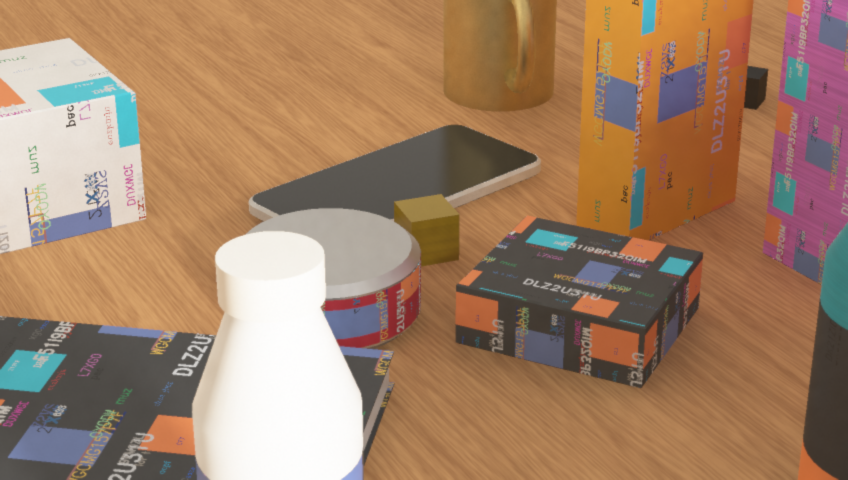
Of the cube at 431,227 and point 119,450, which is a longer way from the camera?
the cube at 431,227
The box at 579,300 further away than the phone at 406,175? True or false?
false
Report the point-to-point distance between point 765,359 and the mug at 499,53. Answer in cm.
30.6 cm
